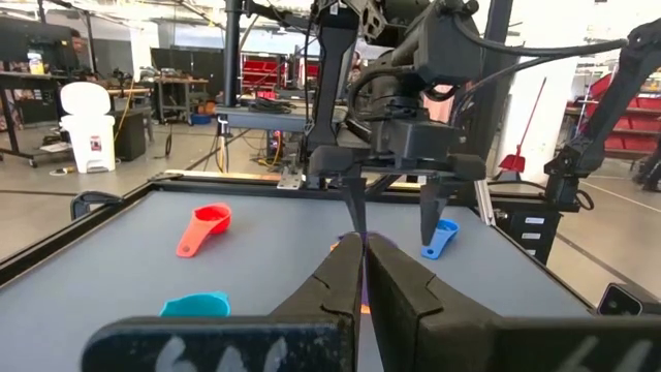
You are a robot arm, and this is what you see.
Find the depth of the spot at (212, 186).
About 29.9 inches
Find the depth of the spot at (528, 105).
About 139.4 inches
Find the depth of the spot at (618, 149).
About 178.9 inches
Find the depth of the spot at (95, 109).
About 137.7 inches
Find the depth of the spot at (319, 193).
About 30.0 inches
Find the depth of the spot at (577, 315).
About 16.4 inches
